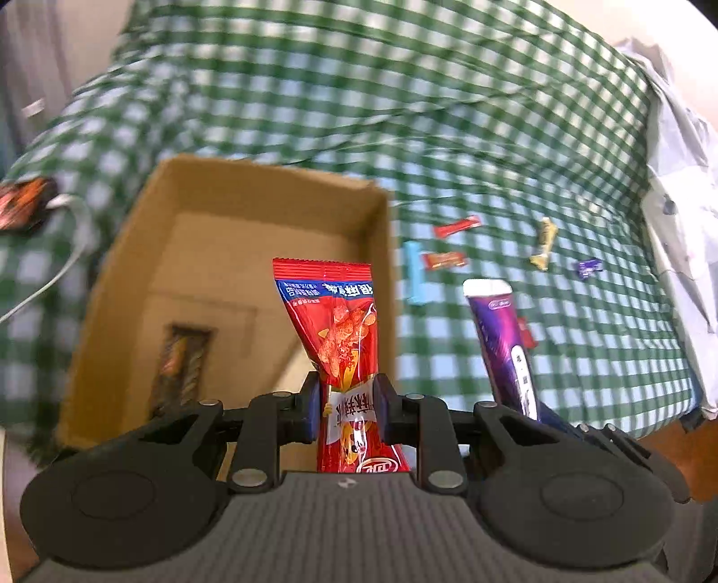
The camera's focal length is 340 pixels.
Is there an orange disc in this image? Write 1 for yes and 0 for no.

0

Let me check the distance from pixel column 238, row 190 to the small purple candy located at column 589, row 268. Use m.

~0.687 m

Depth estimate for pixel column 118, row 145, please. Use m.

~0.341 m

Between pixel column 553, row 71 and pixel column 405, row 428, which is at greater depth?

Pixel column 553, row 71

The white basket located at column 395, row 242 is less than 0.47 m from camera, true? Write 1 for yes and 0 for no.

I don't see the white basket anywhere in the frame.

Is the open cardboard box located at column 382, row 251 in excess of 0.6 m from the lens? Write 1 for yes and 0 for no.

0

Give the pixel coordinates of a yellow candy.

column 544, row 245

